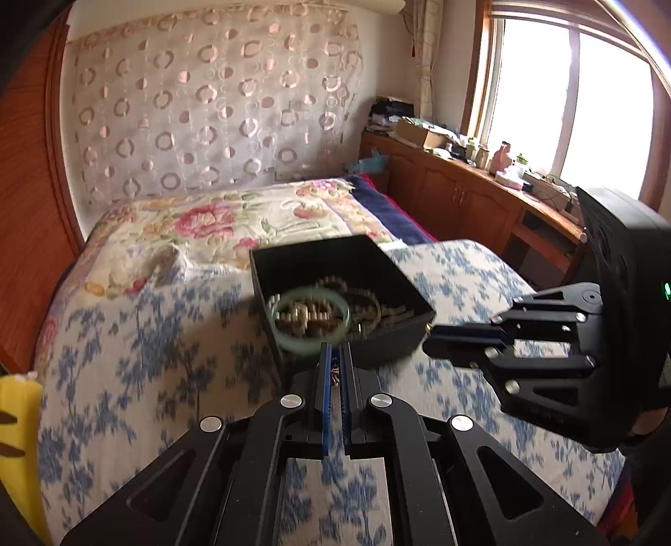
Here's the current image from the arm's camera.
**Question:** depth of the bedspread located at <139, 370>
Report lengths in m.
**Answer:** 0.177 m

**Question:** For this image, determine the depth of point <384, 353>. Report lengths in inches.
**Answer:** 7.9 in

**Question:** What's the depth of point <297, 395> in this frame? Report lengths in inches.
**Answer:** 3.2 in

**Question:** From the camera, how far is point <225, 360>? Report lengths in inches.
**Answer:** 8.1 in

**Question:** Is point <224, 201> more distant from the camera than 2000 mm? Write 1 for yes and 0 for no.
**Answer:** 0

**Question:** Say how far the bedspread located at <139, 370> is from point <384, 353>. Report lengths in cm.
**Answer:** 22.2 cm

